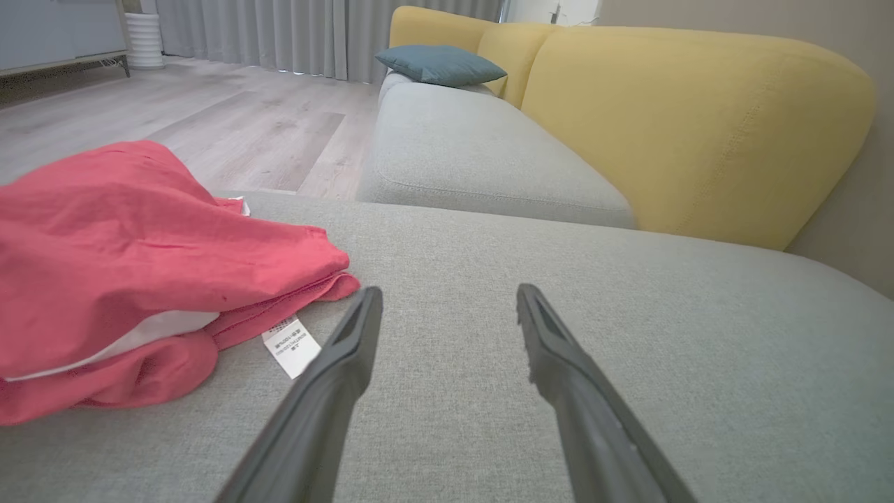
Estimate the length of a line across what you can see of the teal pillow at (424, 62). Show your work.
Physical span: about 65.1 cm
Opposite edges: (376, 55), (506, 74)
Span in the image = sqrt((506 - 376)^2 + (74 - 55)^2) = 131 px
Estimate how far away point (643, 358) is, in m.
0.264
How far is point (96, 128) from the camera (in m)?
1.390
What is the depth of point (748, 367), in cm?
27.6
